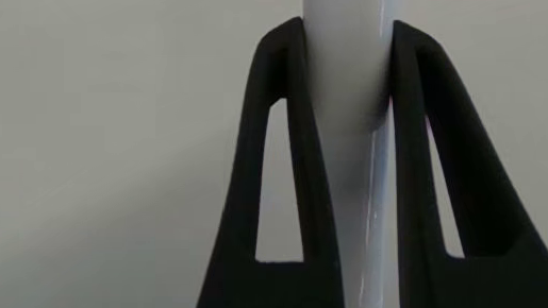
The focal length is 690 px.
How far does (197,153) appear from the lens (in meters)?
0.225

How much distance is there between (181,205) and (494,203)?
14.7 centimetres

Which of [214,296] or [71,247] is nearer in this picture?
[214,296]

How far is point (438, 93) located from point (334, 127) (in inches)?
0.77

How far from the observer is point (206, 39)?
0.746ft

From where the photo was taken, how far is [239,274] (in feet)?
0.264

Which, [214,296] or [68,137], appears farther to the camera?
[68,137]

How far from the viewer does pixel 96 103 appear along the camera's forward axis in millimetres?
221

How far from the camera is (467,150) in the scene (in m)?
0.096

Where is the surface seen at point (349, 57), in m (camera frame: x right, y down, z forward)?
(0.013, -0.016, 0.112)

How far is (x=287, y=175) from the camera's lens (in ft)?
0.747

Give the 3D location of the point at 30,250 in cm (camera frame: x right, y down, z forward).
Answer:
(-7.4, 2.8, 21.5)

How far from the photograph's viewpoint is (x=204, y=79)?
227 millimetres

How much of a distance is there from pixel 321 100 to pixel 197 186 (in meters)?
0.115

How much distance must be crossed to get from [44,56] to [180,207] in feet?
0.212

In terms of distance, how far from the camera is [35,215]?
21.6 cm

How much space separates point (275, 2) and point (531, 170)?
0.352 feet

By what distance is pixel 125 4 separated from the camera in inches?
8.80

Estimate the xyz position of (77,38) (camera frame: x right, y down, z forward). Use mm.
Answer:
(-63, -37, 221)

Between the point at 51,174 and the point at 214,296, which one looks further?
the point at 51,174
